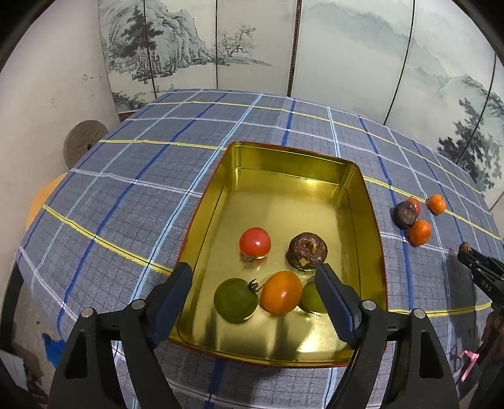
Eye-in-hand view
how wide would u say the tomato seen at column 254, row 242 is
around 3.0 centimetres
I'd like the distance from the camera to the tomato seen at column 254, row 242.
around 17.8 centimetres
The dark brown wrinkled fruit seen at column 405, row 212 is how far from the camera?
around 21.6 centimetres
